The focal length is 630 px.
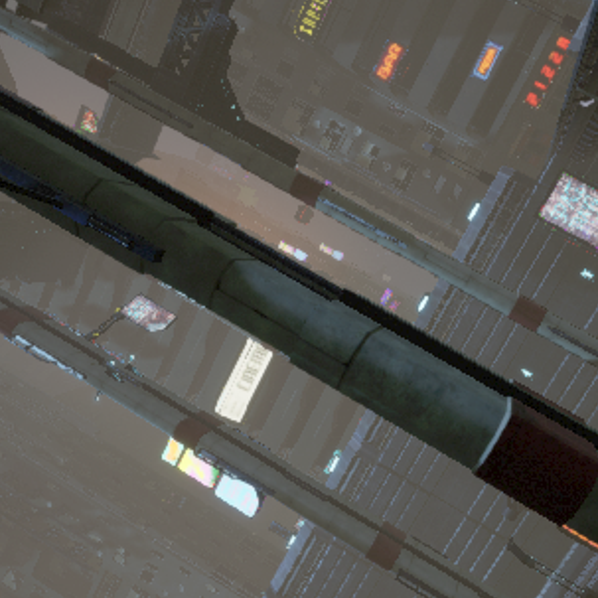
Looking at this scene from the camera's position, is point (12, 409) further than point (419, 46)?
Yes

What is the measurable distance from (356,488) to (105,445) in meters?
44.1

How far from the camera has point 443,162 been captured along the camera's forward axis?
46.0m

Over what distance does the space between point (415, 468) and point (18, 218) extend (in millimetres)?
31653

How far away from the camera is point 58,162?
8.00m

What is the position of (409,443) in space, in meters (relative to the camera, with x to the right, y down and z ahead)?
(6.55, 8.43, 35.41)

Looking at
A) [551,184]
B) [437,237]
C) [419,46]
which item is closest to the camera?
[551,184]

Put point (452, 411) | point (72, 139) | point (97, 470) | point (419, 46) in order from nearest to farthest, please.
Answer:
point (452, 411)
point (72, 139)
point (419, 46)
point (97, 470)

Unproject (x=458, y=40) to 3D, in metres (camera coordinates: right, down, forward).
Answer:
(10.82, -16.80, 42.29)

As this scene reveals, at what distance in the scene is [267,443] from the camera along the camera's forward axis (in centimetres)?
5123

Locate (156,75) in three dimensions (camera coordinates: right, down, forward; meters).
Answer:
(-5.14, -8.34, 26.19)

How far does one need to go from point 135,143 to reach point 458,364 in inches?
1745

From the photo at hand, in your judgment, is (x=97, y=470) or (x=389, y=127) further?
(x=97, y=470)

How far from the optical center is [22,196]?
8162 millimetres

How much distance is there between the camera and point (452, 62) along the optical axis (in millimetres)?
42774

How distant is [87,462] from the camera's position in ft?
222

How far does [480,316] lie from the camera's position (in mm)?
33817

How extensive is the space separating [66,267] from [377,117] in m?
26.7

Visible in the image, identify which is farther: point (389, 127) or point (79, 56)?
point (389, 127)

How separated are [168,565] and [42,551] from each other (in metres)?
13.5

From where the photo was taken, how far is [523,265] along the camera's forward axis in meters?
32.7

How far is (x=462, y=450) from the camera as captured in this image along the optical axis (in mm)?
6536

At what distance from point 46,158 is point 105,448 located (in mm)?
66715
